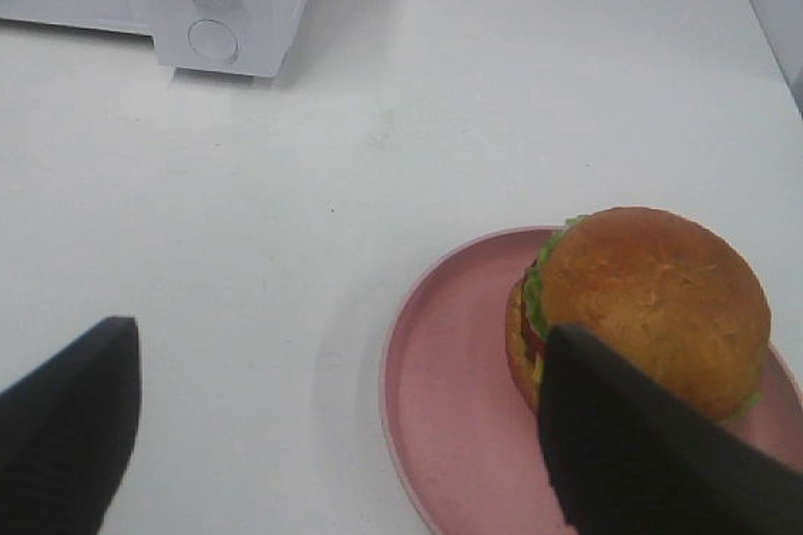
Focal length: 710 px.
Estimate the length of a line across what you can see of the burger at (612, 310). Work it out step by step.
Real size ≈ 12.9 cm
Endpoints: (509, 304), (770, 321)
Size in the image = √((770 - 509)² + (321 - 304)²) = 262 px
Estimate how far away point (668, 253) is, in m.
0.30
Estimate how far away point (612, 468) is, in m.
0.10
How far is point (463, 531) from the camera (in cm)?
32.9
